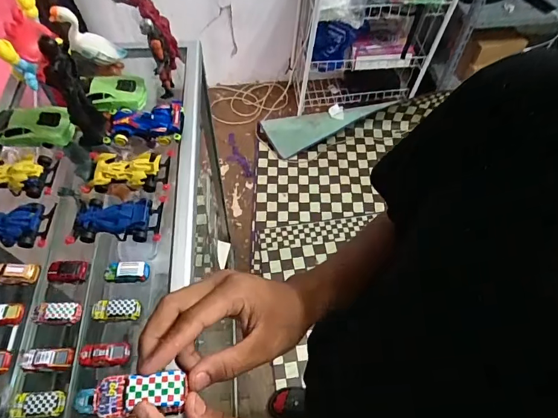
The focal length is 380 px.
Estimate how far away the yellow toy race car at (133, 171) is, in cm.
67.2
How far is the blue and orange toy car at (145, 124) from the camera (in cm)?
72.4
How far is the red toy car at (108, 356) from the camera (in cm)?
51.2
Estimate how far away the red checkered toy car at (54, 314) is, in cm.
53.4
